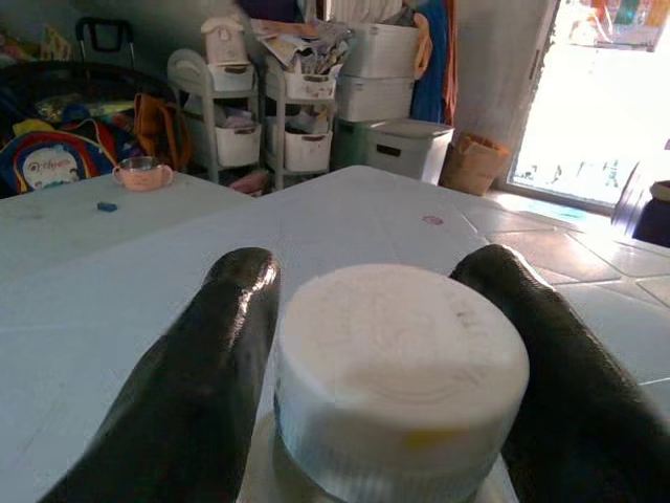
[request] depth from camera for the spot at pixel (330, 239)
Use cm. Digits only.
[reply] 43.0
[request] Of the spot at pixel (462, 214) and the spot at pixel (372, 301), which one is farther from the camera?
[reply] spot at pixel (462, 214)
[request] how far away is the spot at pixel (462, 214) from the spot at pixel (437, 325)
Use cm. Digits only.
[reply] 50.3
